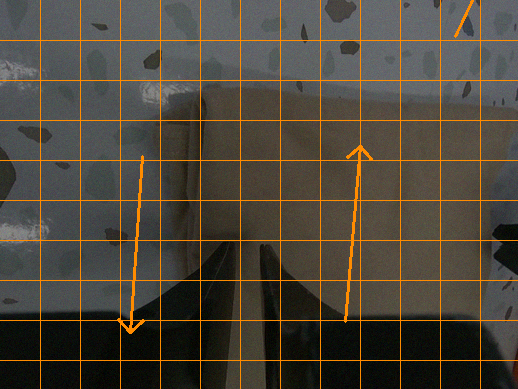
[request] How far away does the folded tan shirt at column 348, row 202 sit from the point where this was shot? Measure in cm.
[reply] 18.7 cm.
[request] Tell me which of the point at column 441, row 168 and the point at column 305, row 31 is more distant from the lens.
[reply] The point at column 441, row 168.
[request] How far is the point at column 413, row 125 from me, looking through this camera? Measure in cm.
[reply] 19.2 cm.
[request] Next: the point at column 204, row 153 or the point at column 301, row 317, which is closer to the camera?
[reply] The point at column 301, row 317.
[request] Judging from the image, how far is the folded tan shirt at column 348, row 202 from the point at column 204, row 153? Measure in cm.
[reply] 9.2 cm.
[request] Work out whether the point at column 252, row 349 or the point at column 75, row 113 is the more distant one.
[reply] The point at column 252, row 349.
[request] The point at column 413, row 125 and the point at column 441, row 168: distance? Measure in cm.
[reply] 4.3 cm.
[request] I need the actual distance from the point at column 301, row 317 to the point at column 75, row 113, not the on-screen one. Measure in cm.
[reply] 12.6 cm.
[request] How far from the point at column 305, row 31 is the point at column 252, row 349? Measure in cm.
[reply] 17.9 cm.
